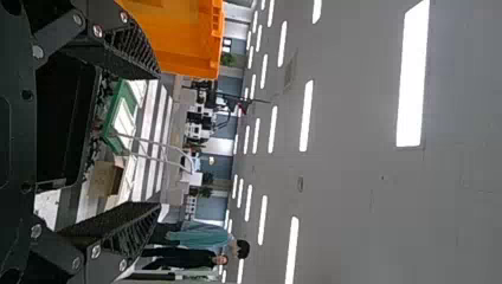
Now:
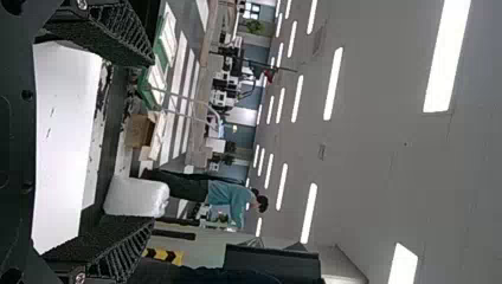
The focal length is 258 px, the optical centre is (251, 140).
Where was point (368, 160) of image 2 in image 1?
[348, 193]
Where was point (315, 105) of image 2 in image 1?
[290, 137]
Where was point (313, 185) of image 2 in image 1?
[294, 218]
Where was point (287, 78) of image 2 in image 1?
[261, 109]
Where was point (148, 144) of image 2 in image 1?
[115, 193]
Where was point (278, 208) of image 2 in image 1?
[261, 243]
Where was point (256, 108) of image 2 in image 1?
[232, 137]
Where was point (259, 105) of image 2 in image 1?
[236, 135]
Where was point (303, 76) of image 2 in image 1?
[277, 107]
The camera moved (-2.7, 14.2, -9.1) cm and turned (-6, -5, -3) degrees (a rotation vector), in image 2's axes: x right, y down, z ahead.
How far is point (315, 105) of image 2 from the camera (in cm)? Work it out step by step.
Same point in image 1: (290, 137)
Lens distortion: small
With the camera's turn undone = (290, 137) rotated by (6, 5, 3) degrees = (315, 112)
Shift in y = 112 - 105 = 7 px, too small to triangulate
Depth ≈ 541.0 cm
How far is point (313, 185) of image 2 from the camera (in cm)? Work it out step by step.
Same point in image 1: (294, 218)
Lens distortion: small
With the camera's turn undone = (294, 218) rotated by (6, 5, 3) degrees = (313, 193)
Shift in y = 193 - 185 = 8 px, too small to triangulate
Depth ≈ 469.3 cm
